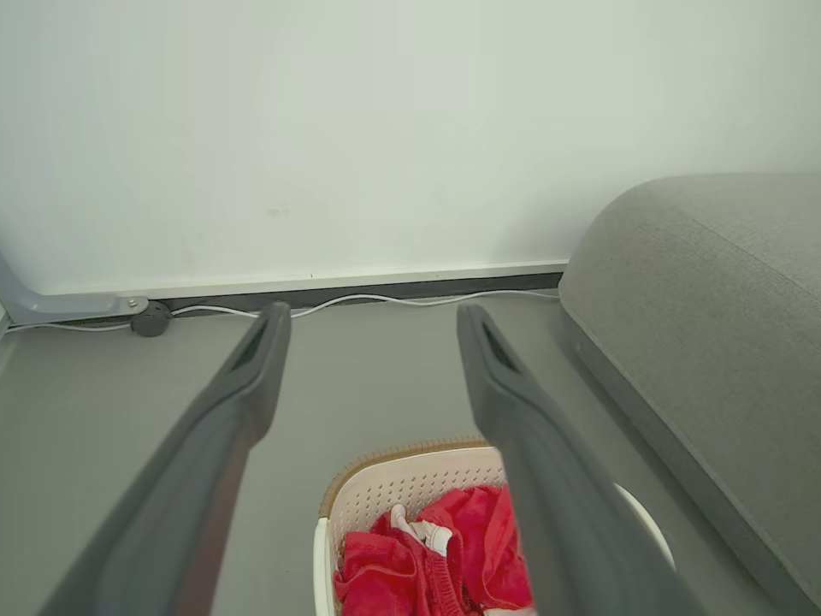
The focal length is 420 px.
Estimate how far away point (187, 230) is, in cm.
63.3
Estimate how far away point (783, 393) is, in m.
0.376
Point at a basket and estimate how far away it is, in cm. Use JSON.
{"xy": [406, 476], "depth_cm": 41.8}
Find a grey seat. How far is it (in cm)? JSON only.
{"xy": [733, 285], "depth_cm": 42.9}
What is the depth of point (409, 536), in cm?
39.6
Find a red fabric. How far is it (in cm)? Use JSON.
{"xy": [395, 580], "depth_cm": 36.6}
